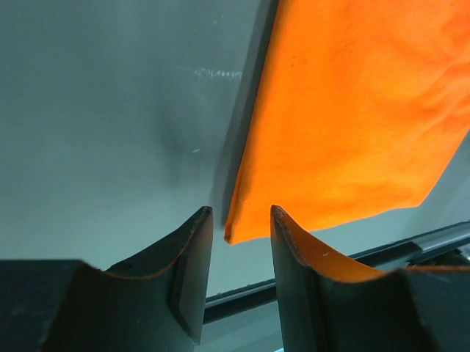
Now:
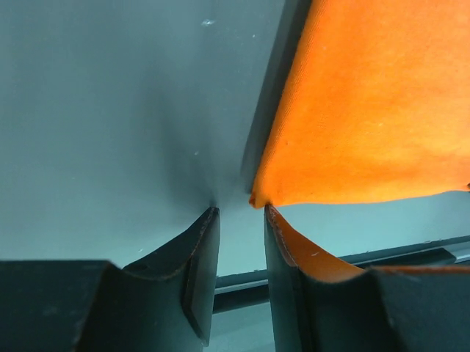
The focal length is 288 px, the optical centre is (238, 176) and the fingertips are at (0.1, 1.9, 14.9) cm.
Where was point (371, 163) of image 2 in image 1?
[315, 203]
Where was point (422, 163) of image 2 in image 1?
[359, 195]
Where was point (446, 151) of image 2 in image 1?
[378, 183]
